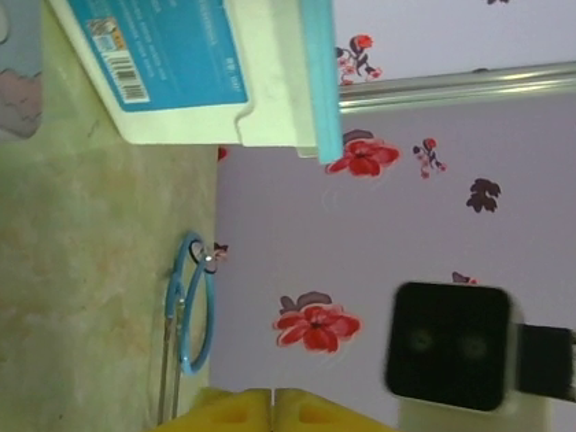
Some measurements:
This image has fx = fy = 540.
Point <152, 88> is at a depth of 39 centimetres.
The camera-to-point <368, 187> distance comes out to 83 centimetres.
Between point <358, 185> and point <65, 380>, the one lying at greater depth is point <358, 185>.
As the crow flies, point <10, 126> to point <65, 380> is 21 centimetres.
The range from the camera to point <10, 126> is 17 centimetres.
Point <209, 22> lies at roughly 34 centimetres from the camera.
